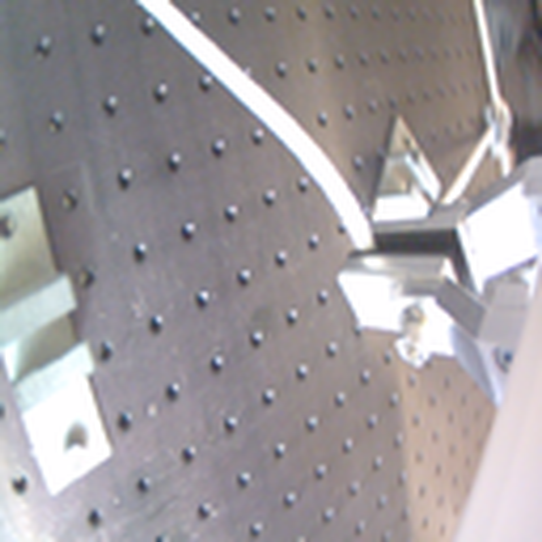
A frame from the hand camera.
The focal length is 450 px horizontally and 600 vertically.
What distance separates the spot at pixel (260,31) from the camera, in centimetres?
Estimated at 23.6 centimetres.

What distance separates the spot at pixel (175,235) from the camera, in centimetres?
Estimated at 20.4 centimetres.

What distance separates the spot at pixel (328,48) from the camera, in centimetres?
Estimated at 26.9 centimetres.

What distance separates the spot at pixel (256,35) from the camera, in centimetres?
Estimated at 23.4 centimetres.

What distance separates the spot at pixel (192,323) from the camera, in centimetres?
Estimated at 20.9 centimetres.

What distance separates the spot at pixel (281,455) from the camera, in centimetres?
Estimated at 24.2 centimetres.

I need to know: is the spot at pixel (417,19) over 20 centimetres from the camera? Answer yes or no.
Yes

